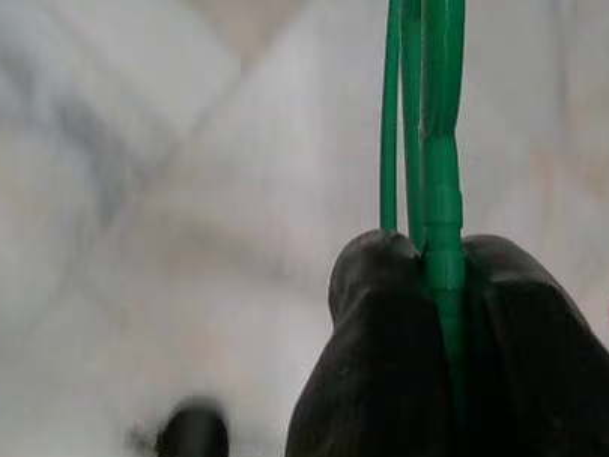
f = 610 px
Prompt: How far off is pixel (x=109, y=185) from whoever took this picture in inches? Leave out the unit.
Response: 26.5

Prompt: What's the spatial distance between pixel (x=146, y=18) and pixel (x=566, y=56) in inches? Leave out the unit.
Response: 20.5

Prompt: Camera-wise, pixel (x=119, y=439) or pixel (x=263, y=12), which is closer?
Response: pixel (x=119, y=439)

Prompt: Find the depth of pixel (x=146, y=18). I need it in inches. Leave out the unit.
Response: 28.1

Prompt: distance camera pixel (x=530, y=193)
I need it in inches. Leave out the unit.
Response: 28.7

